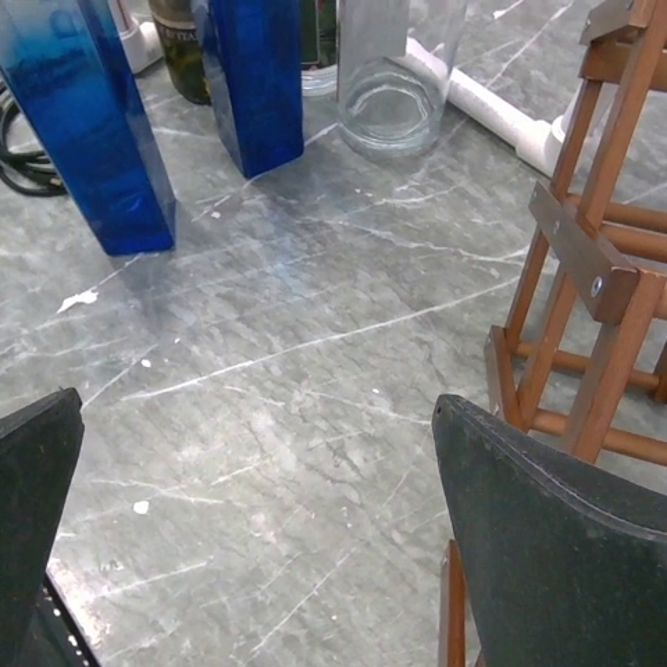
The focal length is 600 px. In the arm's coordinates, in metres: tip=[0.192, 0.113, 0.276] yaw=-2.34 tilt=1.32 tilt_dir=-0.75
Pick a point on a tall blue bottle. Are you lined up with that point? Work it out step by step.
Tall blue bottle: at (52, 45)
Going straight down, the gripper lands at: (306, 541)
Gap right in the image ≈ -0.123 m
Gap up in the image ≈ 0.232 m
Image right, in the arm's axes = (cos(yaw), sin(yaw)) = (cos(-2.34), sin(-2.34)) = (-0.696, -0.718)
Image up, in the arm's axes = (-sin(yaw), cos(yaw)) = (0.718, -0.696)
Move = gap right * image right + gap up * image up = -0.123 * (-0.696, -0.718) + 0.232 * (0.718, -0.696) = (0.252, -0.073) m
Target = tip + move = (0.192, 0.113) + (0.252, -0.073) = (0.444, 0.040) m
Length of the move = sqrt(0.252^2 + (-0.073)^2) = 0.262 m
Lined up (within 0.02 m)? 0.262 >= 0.02, so no
